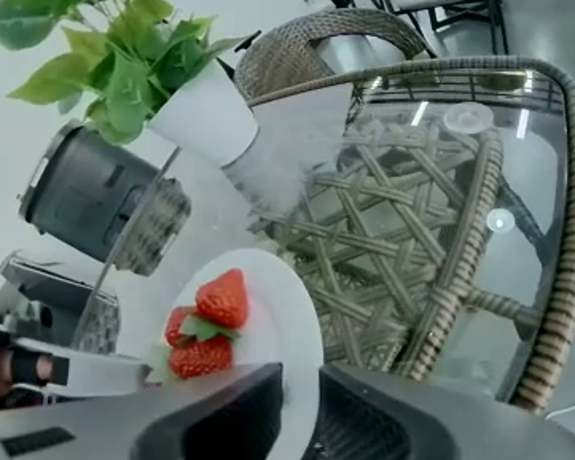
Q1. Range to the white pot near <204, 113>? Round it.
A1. The depth is 23 centimeters.

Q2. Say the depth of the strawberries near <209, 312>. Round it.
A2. The strawberries near <209, 312> sits about 14 centimeters away.

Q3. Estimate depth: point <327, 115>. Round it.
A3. Looks like 22 centimeters.

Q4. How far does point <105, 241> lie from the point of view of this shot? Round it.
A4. Close to 107 centimeters.

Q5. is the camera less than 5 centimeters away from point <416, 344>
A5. nope

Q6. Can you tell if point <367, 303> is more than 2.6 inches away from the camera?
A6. yep

